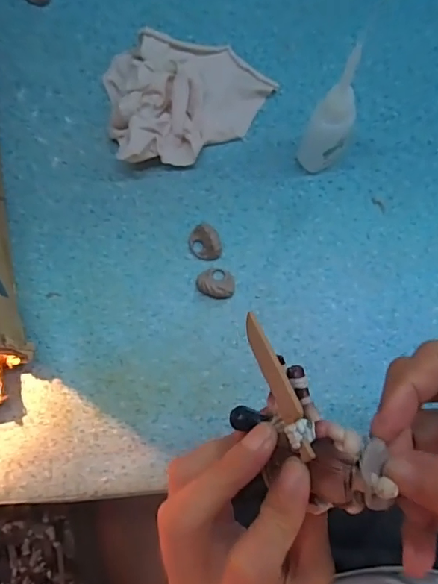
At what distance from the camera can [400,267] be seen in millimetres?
310

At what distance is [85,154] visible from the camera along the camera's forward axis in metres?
0.33

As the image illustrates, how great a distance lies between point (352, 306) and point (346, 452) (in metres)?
0.16

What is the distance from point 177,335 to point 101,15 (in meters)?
0.24

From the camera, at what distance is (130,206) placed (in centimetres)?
32.5

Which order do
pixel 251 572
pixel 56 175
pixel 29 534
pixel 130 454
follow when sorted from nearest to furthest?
pixel 251 572, pixel 130 454, pixel 56 175, pixel 29 534

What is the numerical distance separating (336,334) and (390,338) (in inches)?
1.31

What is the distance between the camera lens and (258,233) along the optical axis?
318 mm

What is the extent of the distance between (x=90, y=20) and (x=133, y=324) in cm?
22.1

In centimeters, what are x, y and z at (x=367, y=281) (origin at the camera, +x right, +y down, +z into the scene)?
(9.4, -0.6, 30.9)

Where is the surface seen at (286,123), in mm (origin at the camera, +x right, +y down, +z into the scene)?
(45, -113, 332)

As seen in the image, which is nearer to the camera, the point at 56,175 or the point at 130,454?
the point at 130,454

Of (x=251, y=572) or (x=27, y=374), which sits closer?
(x=251, y=572)

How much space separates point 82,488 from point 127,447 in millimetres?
37

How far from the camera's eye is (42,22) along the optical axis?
0.35 metres

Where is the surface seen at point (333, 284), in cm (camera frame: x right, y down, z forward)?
(7.3, -0.4, 30.9)

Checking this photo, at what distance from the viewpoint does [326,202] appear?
12.64 inches

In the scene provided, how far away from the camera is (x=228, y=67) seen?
33.5 centimetres

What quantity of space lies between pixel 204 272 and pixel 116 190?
83 mm

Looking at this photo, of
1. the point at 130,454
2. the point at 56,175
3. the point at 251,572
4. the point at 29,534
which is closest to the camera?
the point at 251,572

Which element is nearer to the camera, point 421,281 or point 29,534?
point 421,281

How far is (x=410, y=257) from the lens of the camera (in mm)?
311

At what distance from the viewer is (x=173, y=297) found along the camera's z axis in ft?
1.02
